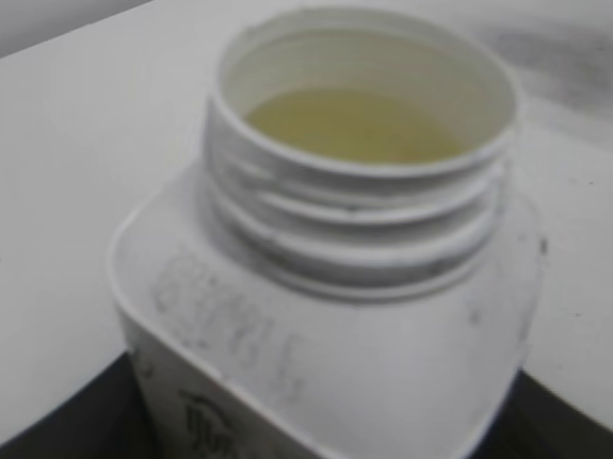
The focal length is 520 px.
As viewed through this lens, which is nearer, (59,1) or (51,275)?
(51,275)

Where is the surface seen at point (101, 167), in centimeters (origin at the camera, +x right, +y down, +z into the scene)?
(-8.8, -2.7, 22.4)

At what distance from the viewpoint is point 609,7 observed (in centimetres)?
44.6

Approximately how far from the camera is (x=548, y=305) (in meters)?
0.203

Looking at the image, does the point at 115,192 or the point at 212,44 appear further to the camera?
the point at 212,44

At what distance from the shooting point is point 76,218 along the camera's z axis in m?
0.201

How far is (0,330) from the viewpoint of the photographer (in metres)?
0.164

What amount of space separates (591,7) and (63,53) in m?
0.415

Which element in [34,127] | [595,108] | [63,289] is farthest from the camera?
[595,108]

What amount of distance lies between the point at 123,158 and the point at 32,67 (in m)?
0.091

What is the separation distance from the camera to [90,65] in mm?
282

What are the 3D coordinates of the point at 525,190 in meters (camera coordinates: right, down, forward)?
(0.104, -0.019, 0.251)

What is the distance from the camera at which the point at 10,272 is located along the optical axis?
0.180 meters

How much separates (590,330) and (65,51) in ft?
0.948

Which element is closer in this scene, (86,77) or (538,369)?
(538,369)

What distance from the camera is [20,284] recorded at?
0.177 m

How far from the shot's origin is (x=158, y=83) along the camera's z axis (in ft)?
0.924

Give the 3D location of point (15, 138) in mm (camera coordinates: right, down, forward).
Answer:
(-128, -40, 229)

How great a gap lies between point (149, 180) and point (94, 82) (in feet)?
0.280

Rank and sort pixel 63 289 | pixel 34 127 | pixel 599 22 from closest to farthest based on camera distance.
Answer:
pixel 63 289
pixel 34 127
pixel 599 22

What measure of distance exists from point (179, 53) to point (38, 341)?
7.87 inches

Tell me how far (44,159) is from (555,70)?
1.024 feet

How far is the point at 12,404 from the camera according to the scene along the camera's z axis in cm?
14.9
